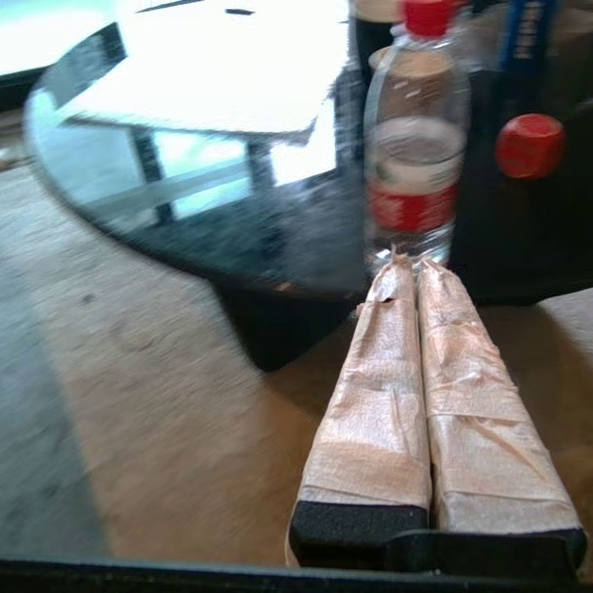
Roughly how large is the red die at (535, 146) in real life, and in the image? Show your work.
Physical size ≈ 6.7 cm
Edge pixels: (496, 146), (563, 146)
Apparent size = 563 − 496 = 67 px
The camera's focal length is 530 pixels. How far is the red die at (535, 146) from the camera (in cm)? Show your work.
Distance from the camera = focal length × physical size / apparent size = 530 × 6.7 / 67 = 53.0 cm
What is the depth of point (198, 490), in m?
0.78
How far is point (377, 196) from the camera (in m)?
0.39
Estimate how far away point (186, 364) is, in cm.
93.5
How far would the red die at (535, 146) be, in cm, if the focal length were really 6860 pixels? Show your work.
Distance from the camera = focal length × physical size / apparent size = 6860 × 6.7 / 67 = 686.0 cm
